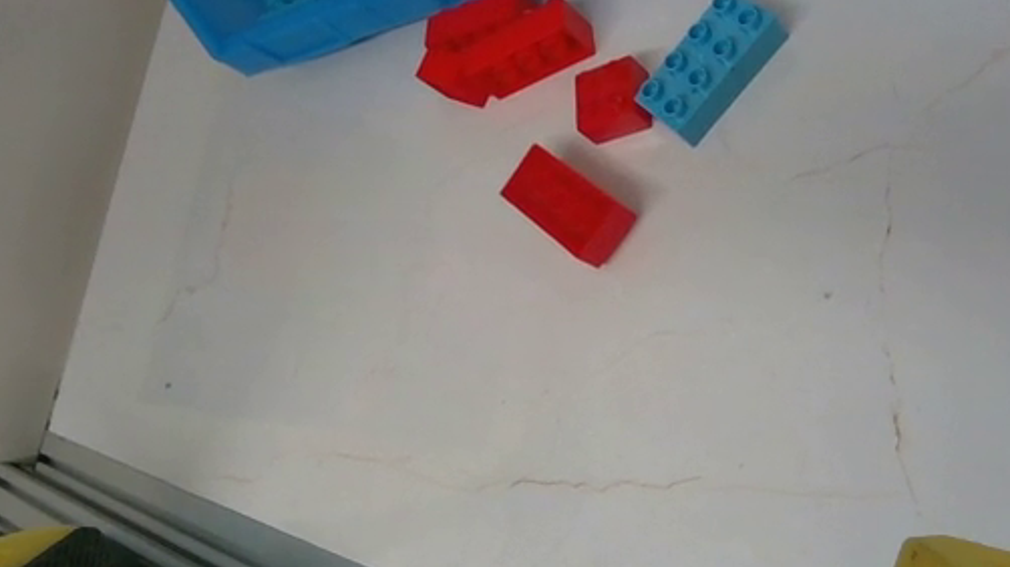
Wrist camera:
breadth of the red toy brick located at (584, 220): 3.1 cm
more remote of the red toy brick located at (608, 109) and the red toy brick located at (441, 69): the red toy brick located at (441, 69)
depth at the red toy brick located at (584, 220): 36.5 cm
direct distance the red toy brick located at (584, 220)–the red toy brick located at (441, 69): 13.6 cm
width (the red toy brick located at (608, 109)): 2.9 cm
